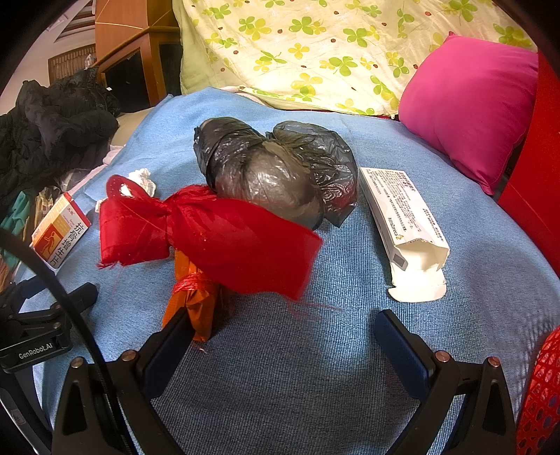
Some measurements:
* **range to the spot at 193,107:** 406 mm
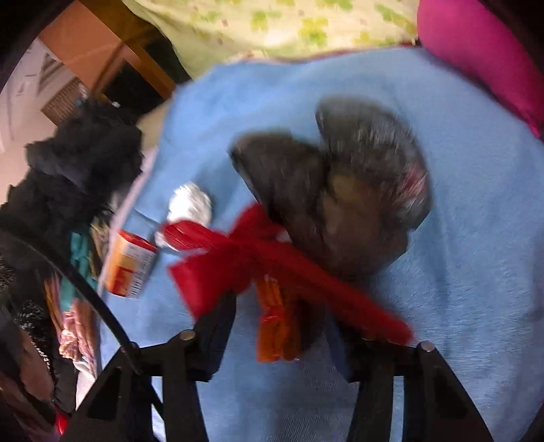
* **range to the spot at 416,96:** 162 mm
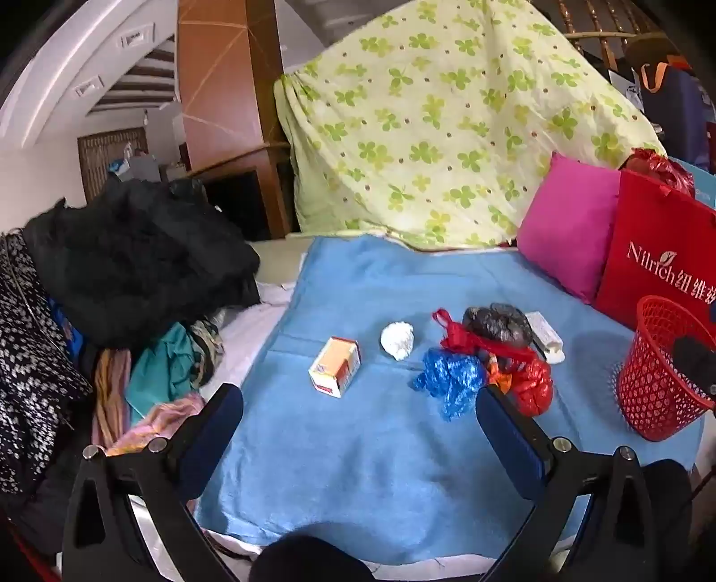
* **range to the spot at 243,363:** 532 mm
